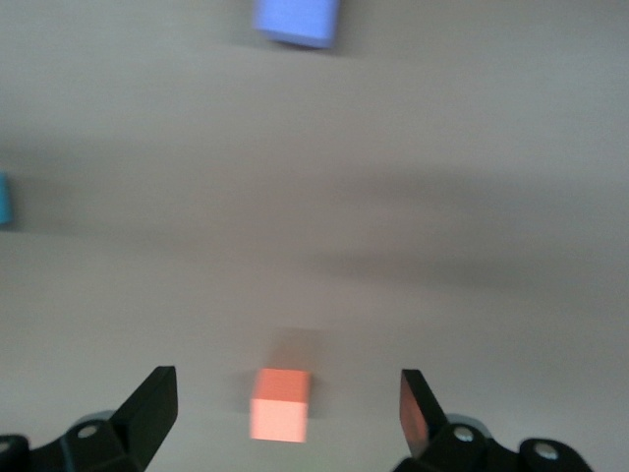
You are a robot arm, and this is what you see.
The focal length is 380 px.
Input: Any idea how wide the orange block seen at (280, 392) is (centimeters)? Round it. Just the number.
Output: 7
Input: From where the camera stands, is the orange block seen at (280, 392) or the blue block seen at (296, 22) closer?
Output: blue block
